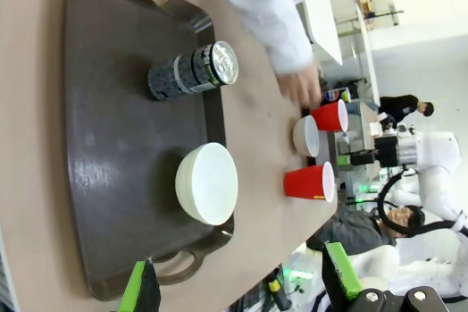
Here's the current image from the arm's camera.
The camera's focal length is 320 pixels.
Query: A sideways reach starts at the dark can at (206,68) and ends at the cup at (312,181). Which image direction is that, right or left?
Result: Right
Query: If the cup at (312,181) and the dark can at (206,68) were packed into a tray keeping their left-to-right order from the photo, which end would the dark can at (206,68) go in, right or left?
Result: Left
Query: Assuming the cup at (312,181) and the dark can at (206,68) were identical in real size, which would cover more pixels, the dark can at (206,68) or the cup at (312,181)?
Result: The dark can
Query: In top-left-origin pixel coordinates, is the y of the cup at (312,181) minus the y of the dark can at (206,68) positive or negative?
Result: Positive
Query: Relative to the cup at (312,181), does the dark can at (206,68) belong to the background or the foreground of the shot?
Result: The foreground
